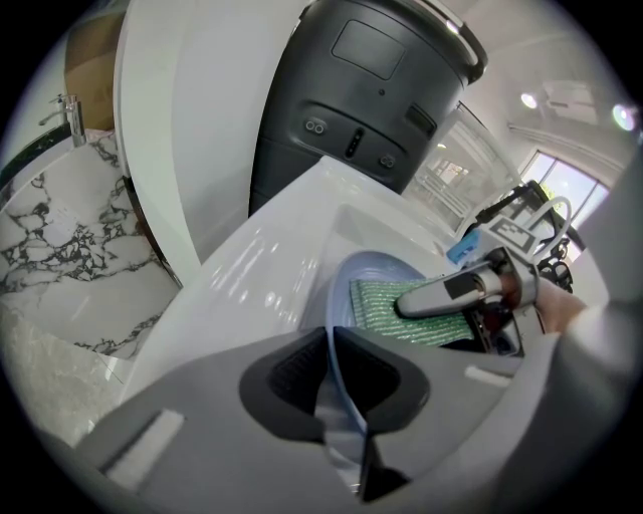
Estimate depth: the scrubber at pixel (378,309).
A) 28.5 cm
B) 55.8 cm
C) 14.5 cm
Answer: C
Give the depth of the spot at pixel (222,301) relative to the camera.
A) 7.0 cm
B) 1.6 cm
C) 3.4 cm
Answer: A
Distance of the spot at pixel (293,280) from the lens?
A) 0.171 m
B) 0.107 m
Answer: B
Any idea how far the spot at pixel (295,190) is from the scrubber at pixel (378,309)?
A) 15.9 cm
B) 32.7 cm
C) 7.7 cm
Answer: A
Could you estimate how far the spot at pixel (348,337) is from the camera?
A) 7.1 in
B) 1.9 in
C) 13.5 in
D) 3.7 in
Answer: D
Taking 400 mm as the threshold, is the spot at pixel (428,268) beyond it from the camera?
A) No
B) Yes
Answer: A
